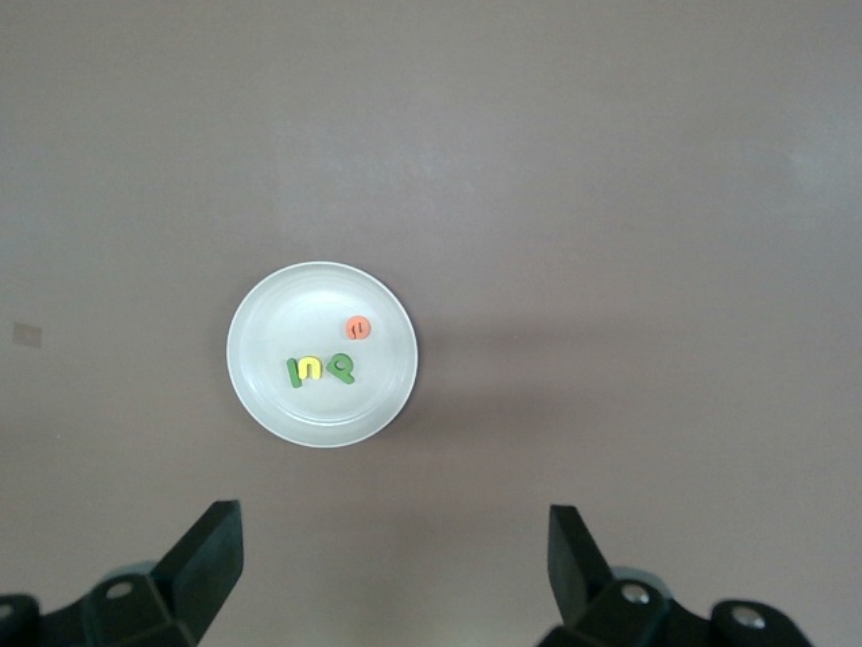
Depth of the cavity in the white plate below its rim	1.9 cm
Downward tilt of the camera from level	82 degrees
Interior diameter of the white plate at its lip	18.5 cm
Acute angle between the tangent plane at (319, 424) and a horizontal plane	31 degrees
